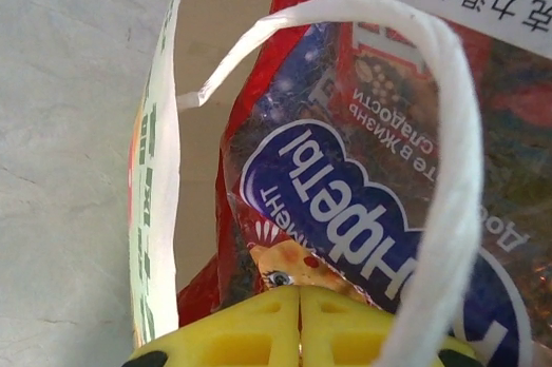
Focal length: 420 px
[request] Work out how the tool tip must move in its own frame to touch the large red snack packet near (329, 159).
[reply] right 0.7 centimetres, up 2.5 centimetres and forward 2.4 centimetres
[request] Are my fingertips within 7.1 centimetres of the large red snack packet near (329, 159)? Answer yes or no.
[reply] yes
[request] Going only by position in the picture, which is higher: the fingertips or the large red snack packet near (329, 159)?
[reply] the large red snack packet near (329, 159)
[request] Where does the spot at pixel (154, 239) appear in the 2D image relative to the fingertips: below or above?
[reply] above
